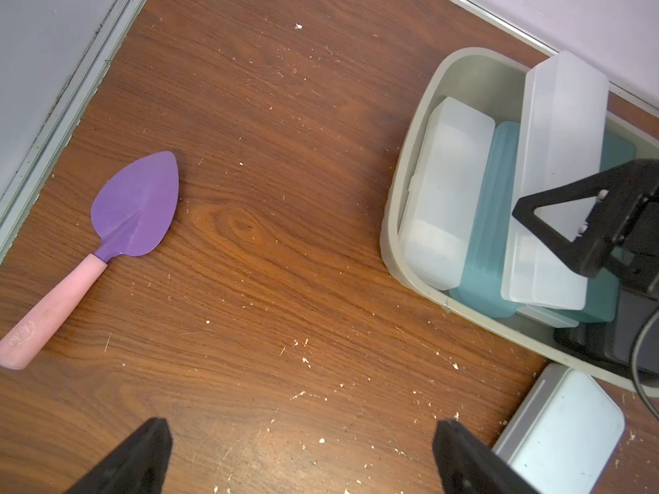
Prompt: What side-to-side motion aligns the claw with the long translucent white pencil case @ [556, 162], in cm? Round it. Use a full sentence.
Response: Laterally, the long translucent white pencil case @ [556, 162] lies away from the gripper tips by 21 cm right.

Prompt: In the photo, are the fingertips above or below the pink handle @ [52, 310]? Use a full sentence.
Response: In the photo, the fingertips are below the pink handle @ [52, 310].

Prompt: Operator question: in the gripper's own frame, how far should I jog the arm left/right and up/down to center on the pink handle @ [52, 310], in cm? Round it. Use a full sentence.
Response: Aligning the claw with the pink handle @ [52, 310] in the gripper frame takes 21 cm left and 5 cm down.

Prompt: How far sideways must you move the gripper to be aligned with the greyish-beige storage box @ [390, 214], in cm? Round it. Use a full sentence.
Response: For the fingers to line up with the greyish-beige storage box @ [390, 214], the hand should shift 8 cm right.

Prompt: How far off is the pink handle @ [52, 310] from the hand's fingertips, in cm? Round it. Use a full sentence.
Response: From the end effector fingertips to the pink handle @ [52, 310] it is 26 cm.

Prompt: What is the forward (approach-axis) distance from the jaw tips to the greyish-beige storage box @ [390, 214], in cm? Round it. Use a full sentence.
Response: Along the gripper's pointing direction, the greyish-beige storage box @ [390, 214] lies ahead of the fingertips by 18 cm.

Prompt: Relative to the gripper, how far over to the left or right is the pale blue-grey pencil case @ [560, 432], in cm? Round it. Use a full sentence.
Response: The side offset from the fingertips to the pale blue-grey pencil case @ [560, 432] works out to 27 cm right.

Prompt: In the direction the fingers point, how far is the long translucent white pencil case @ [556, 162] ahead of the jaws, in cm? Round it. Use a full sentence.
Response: The forward offset of the long translucent white pencil case @ [556, 162] from the gripper's fingertips along the gripper's axis is 17 cm.

